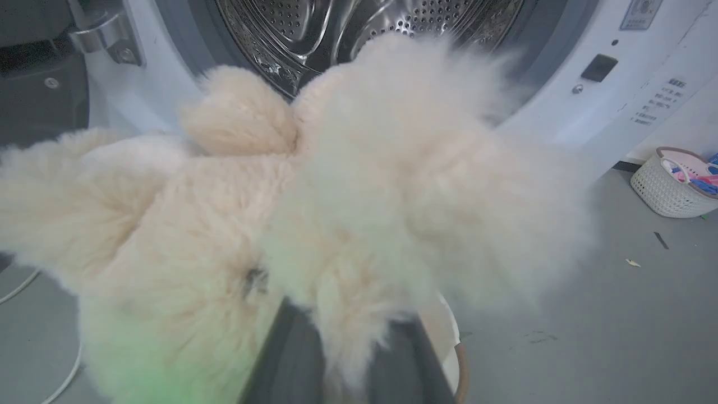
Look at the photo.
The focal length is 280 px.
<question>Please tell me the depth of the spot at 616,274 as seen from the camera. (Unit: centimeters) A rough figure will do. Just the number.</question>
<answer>72</answer>
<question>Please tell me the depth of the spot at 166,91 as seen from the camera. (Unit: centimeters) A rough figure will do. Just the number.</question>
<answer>26</answer>
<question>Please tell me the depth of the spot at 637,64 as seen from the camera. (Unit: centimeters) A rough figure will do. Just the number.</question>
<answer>23</answer>
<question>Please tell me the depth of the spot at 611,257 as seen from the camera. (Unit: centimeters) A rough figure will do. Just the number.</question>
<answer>75</answer>
